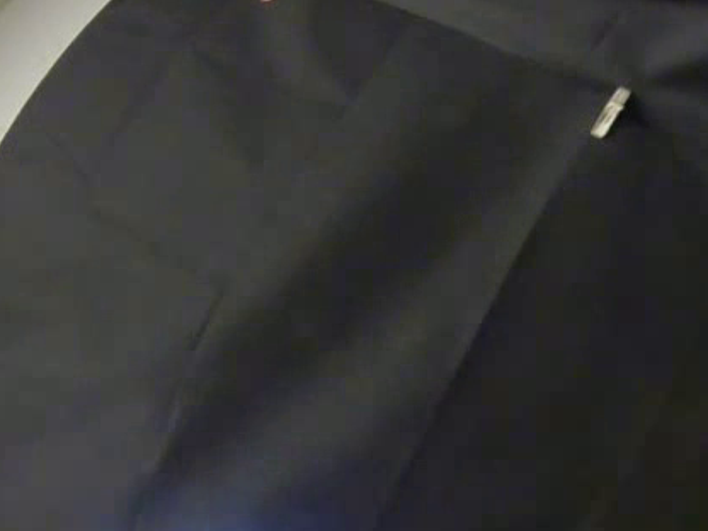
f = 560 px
- Tell me how far into the scene the point at (x=639, y=5) sits, measured from the camera. Answer in cm. Answer in JSON.
- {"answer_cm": 77.5}
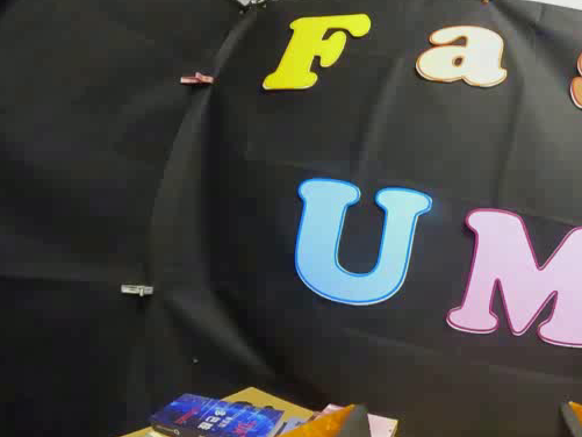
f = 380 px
- Tell me how far into the scene the point at (x=510, y=85) sits, measured from the camera. Answer in cm. Answer in JSON.
- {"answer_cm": 85.4}
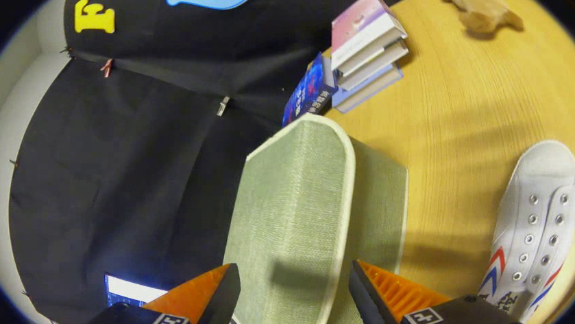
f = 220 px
- Tell me how far into the scene the point at (x=362, y=94) sits, measured from the camera. Answer in cm. Answer in JSON.
- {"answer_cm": 40.8}
